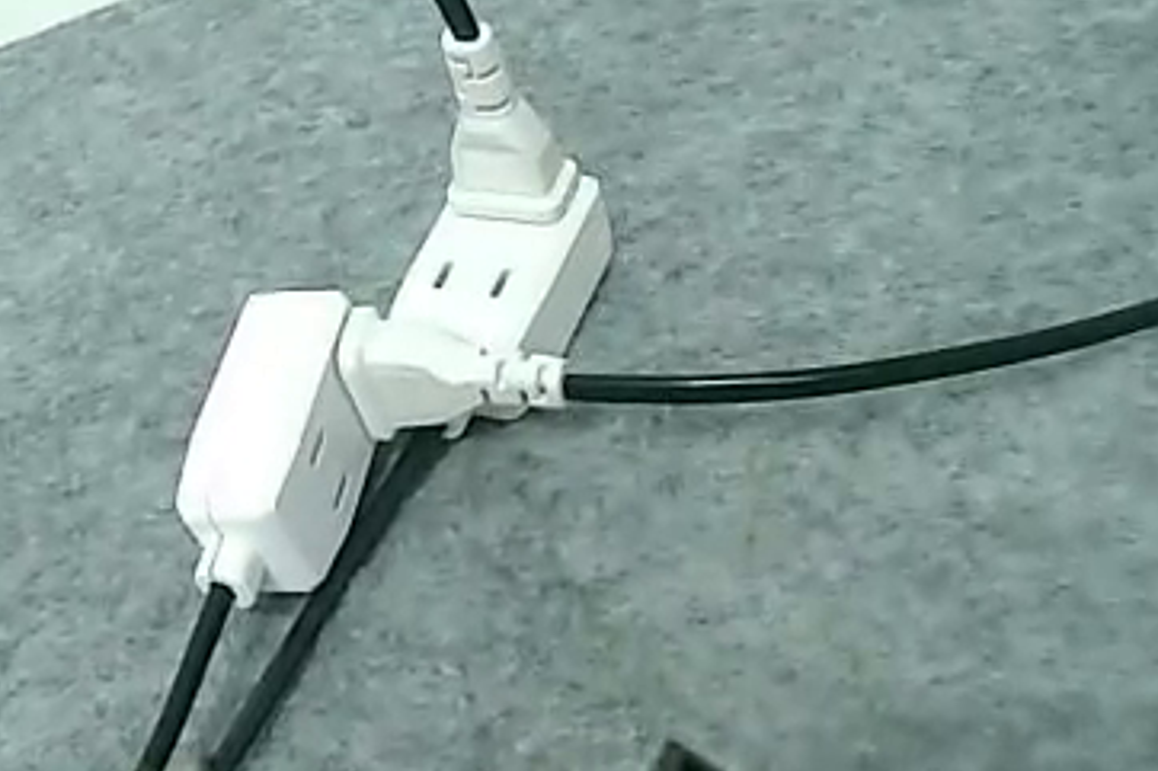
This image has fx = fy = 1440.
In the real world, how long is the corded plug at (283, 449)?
It comes to about 5.6 cm.
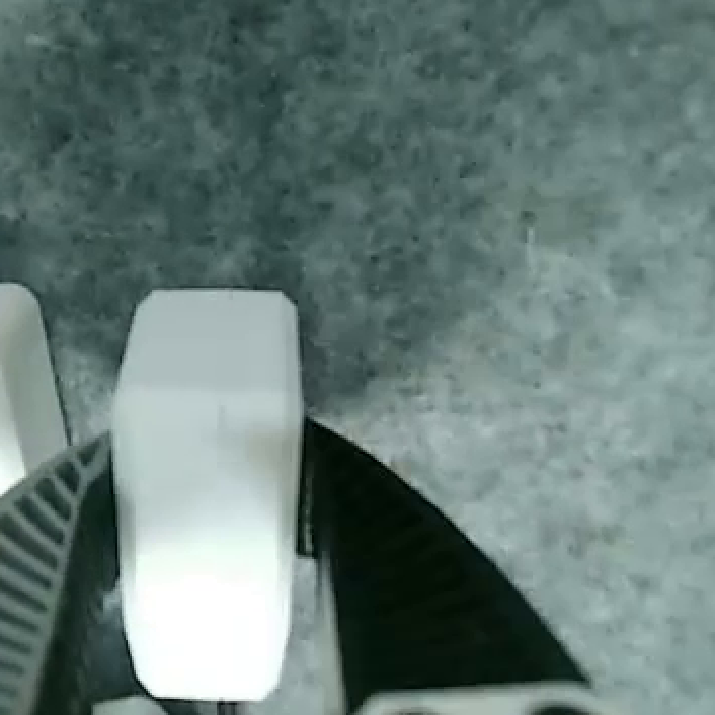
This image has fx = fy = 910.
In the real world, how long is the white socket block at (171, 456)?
It comes to about 5.5 cm.
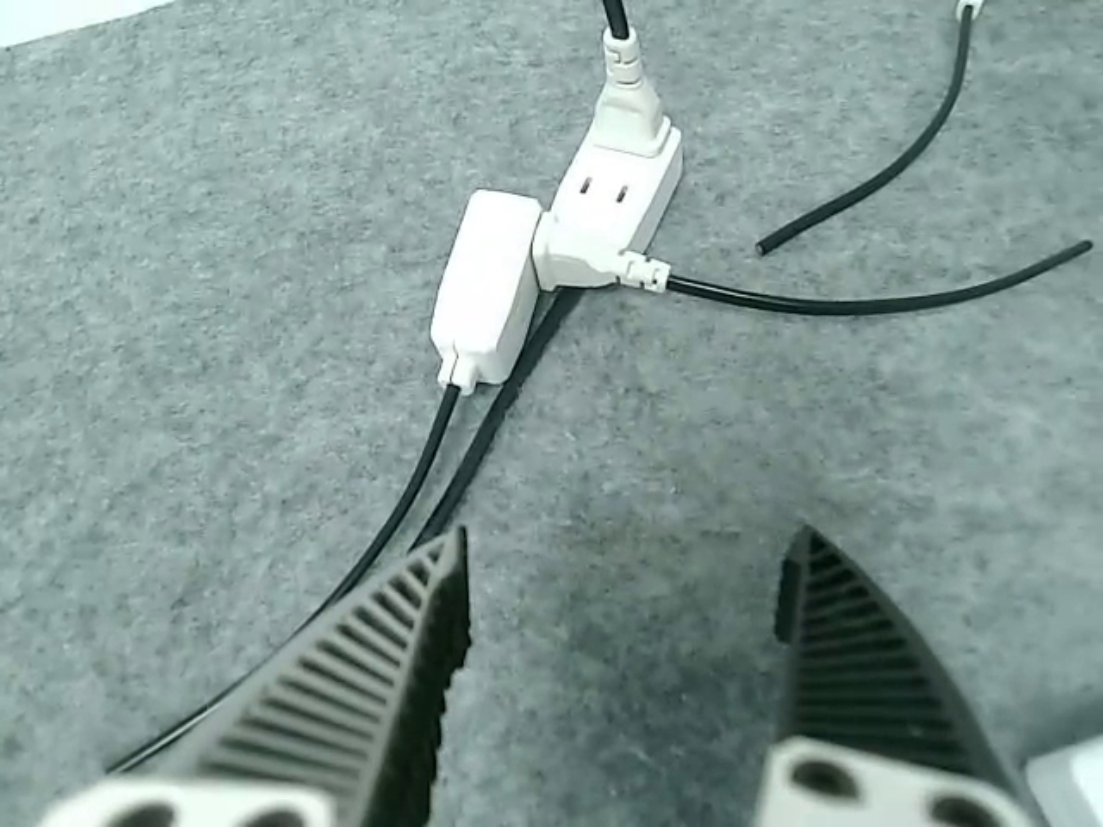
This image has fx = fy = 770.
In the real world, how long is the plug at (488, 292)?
It comes to about 5.8 cm.
